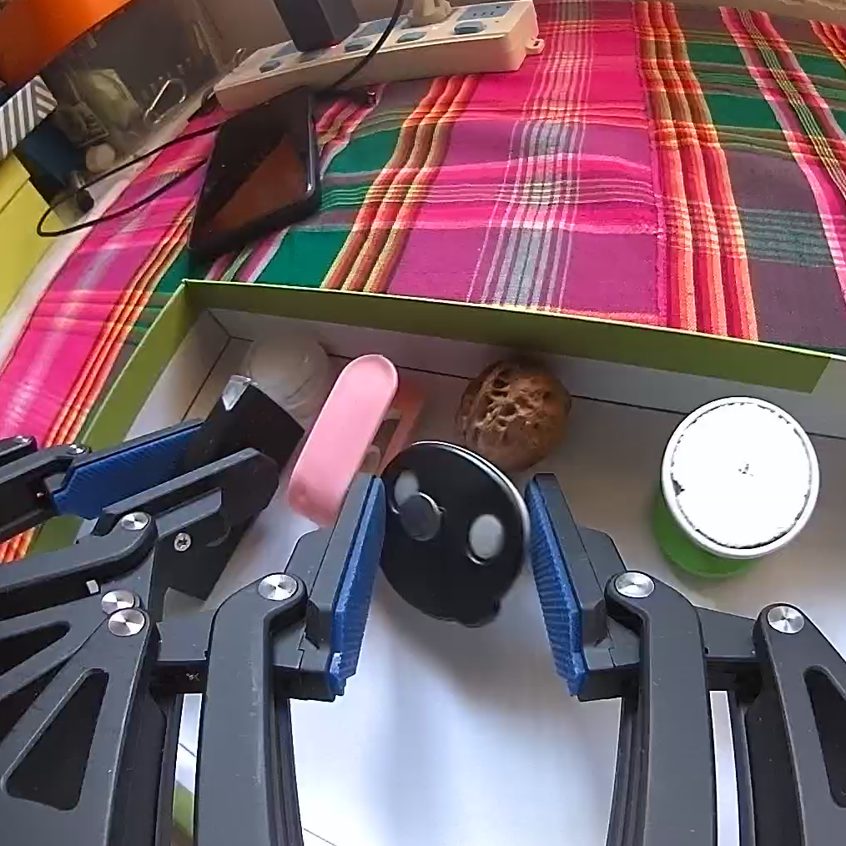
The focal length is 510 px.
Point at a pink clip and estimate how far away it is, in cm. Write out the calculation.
Pixel: (358, 404)
Edges: (303, 516), (380, 355)
Size in the image = √((380 − 303)² + (516 − 355)²) = 178 px
Physical size ≈ 4.7 cm
Distance = focal length × physical size / size in the image = 510 × 4.7 / 178 = 13.5 cm
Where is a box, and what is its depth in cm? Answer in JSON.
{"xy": [455, 762], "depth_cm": 9.5}
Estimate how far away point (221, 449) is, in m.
0.134
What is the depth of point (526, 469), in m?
0.133
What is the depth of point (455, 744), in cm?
9.8
